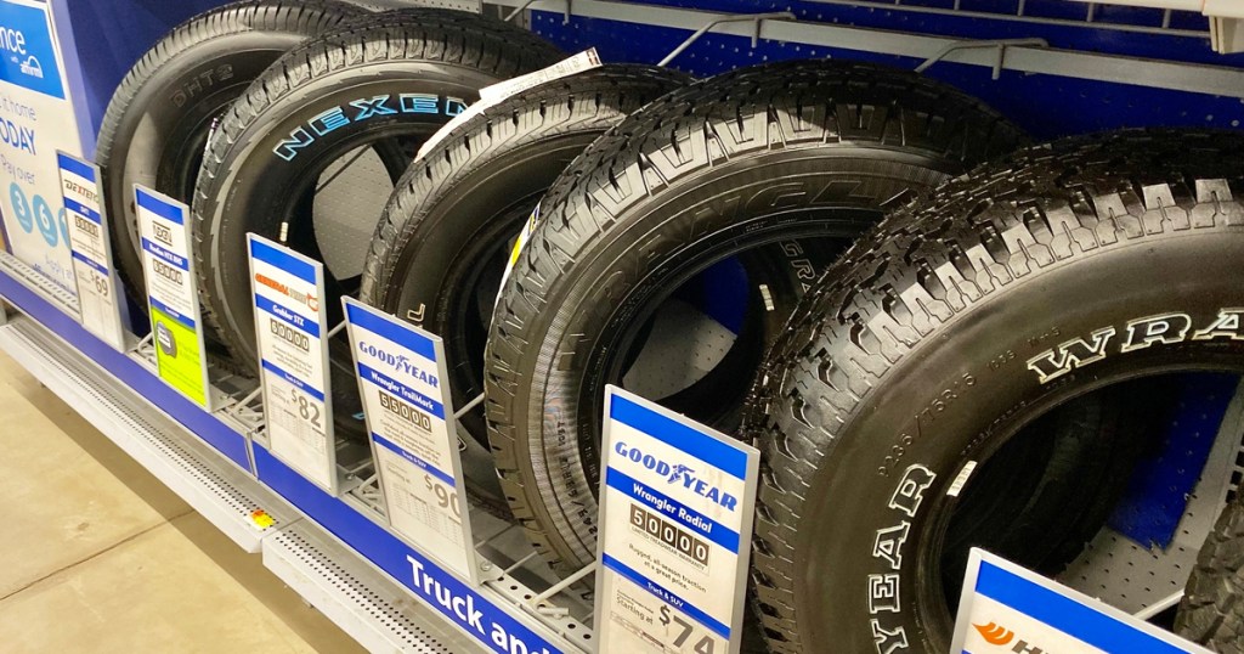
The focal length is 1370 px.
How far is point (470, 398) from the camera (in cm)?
212.1
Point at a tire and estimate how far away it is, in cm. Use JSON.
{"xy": [685, 230], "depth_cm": 159.4}
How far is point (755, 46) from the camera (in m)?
2.055
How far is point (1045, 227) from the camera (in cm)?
133.4
